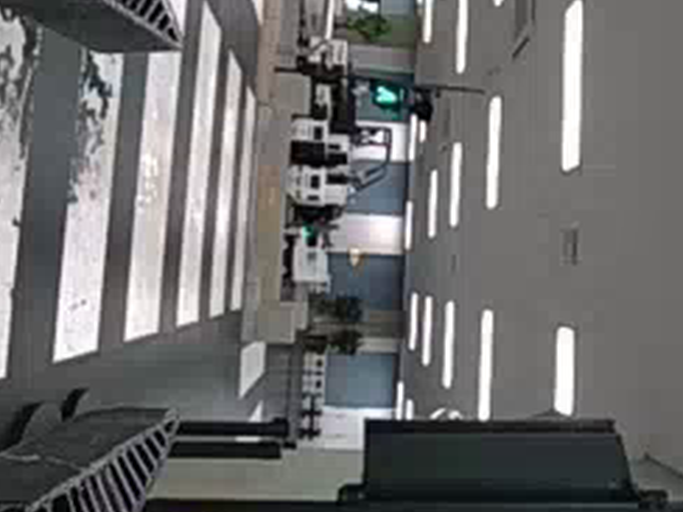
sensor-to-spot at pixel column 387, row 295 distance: 1349 cm
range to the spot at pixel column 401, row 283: 1344 cm
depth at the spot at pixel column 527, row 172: 530 cm
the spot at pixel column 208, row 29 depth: 436 cm
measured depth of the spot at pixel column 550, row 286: 460 cm
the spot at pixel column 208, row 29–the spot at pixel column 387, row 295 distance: 967 cm
